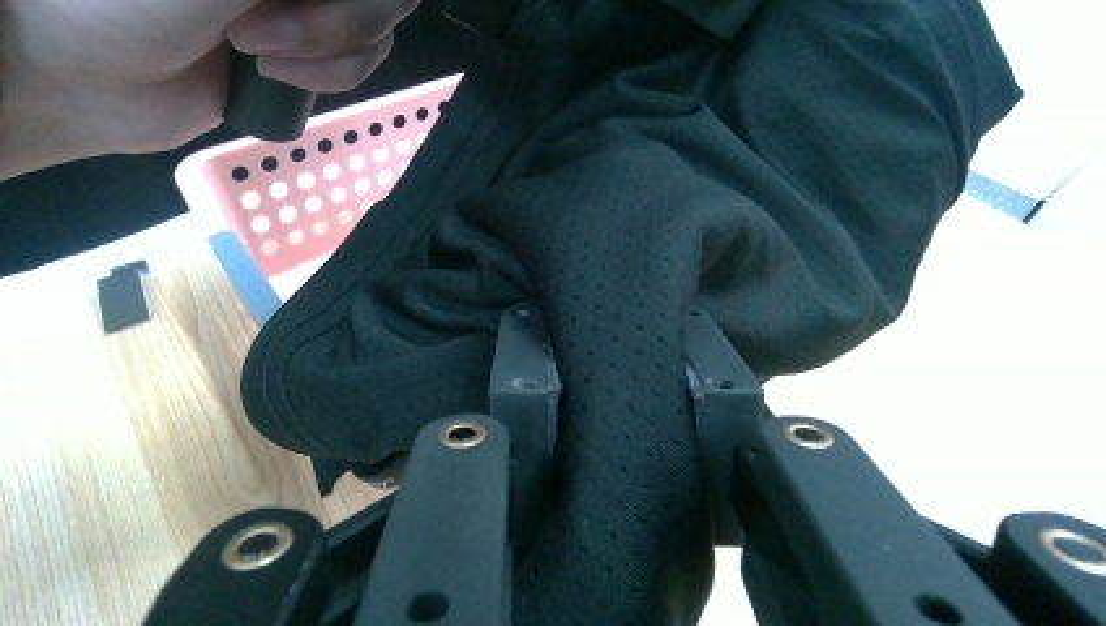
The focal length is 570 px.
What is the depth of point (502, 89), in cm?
15.7
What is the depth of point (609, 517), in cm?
7.0
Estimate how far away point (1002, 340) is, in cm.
32.8
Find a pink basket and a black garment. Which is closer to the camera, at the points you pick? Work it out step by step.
Pink basket: at (285, 194), depth ≈ 30.4 cm
Black garment: at (755, 170), depth ≈ 11.9 cm
Depths: 11.9 < 30.4
Closer: black garment
